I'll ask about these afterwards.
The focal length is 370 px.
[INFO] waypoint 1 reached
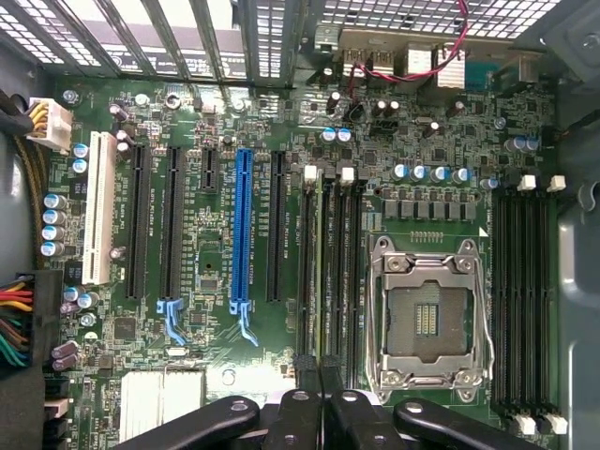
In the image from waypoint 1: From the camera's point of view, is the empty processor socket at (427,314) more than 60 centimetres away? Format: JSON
{"result": false}

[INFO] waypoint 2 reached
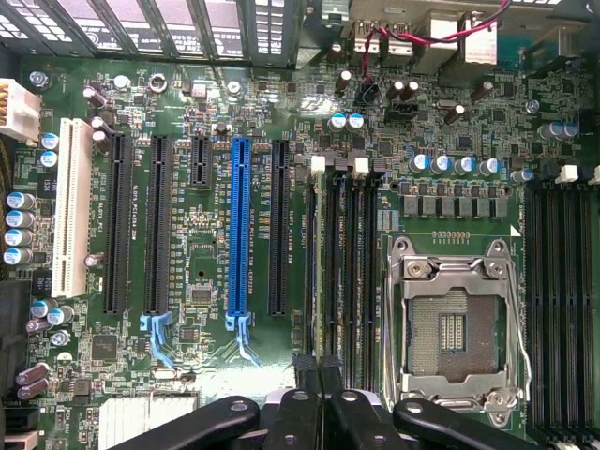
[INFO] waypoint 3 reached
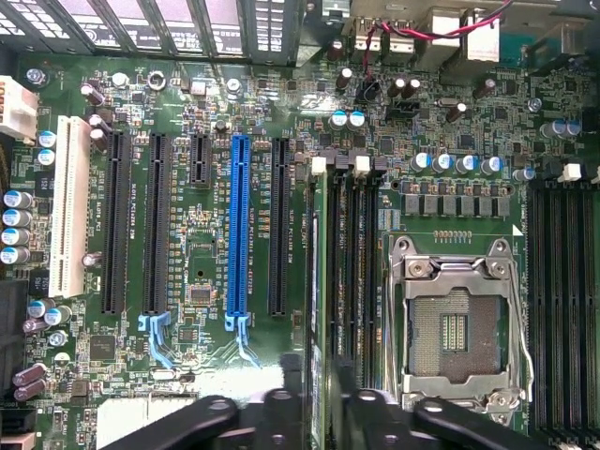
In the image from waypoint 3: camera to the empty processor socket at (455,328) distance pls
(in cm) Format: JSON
{"result_cm": 19.8}

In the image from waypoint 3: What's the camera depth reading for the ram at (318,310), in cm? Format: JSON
{"result_cm": 17.4}

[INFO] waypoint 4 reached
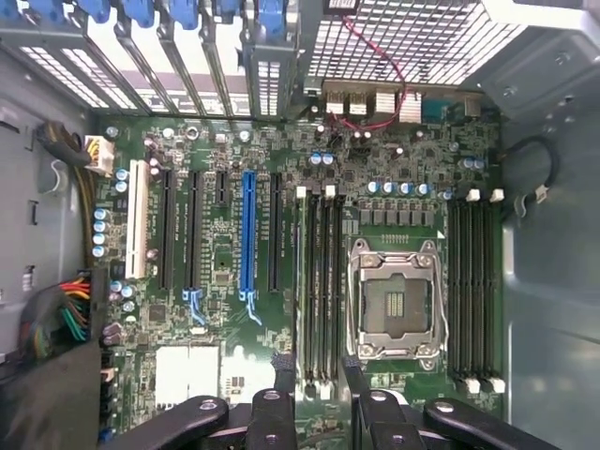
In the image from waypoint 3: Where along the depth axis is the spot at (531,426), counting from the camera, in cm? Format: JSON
{"result_cm": 20.1}

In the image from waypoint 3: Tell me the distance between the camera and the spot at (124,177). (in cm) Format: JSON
{"result_cm": 18.4}

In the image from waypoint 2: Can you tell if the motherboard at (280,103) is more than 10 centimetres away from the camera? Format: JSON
{"result": true}

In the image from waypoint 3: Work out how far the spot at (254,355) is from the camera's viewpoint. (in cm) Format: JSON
{"result_cm": 19.0}

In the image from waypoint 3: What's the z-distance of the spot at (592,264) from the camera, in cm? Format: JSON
{"result_cm": 20.7}

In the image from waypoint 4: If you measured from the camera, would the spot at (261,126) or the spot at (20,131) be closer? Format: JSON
{"result": "spot at (20,131)"}

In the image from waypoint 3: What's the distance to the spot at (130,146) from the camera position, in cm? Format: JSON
{"result_cm": 19.0}

